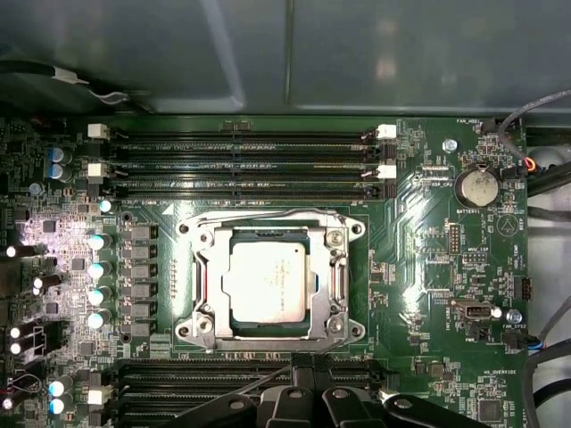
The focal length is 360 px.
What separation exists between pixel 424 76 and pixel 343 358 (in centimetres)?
14.6

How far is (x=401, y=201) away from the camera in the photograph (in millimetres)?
194

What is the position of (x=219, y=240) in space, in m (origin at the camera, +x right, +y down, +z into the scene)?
(-0.034, 0.011, 0.186)

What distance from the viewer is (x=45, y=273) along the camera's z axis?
0.631 ft

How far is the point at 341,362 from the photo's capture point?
0.190 metres

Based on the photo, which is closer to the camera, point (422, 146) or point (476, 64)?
point (476, 64)

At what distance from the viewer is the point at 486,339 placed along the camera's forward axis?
0.612ft

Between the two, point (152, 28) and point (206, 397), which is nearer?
point (152, 28)

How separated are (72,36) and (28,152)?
99mm

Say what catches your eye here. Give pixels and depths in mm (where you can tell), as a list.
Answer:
- cpu cover [207, 283]: 188 mm
- thin lever wire [268, 217]
- green motherboard [428, 267]: 194 mm

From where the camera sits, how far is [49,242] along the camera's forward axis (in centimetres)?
19.2

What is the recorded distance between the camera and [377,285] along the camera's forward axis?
7.61 inches

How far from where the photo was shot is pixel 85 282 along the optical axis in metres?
0.192

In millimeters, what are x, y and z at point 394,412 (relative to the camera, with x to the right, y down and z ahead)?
(32, 56, 102)

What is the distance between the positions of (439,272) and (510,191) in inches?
2.38

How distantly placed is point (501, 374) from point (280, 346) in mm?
123

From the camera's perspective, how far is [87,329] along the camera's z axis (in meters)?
0.192
